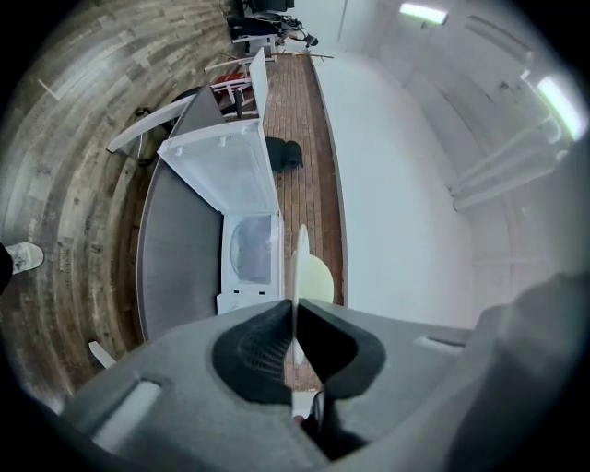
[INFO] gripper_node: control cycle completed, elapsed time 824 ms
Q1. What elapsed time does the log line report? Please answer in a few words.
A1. 824 ms

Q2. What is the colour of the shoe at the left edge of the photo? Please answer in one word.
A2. White

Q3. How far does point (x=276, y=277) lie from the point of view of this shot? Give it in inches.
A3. Around 20.7 inches.

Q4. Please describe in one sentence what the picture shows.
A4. A wide-angle view from above a gripper shows its jaws around a thin pale object, with an open white box-like object ahead and a room with plank flooring beyond.

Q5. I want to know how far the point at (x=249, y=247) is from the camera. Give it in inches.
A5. Around 22.2 inches.

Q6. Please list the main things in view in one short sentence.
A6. A gripper, a thin pale disc-like object, an open white box-like object, a wooden surface, a shoe and ceiling lights are in view.

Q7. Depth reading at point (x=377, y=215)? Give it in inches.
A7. Around 38.3 inches.

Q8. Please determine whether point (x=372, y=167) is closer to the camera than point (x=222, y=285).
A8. No.

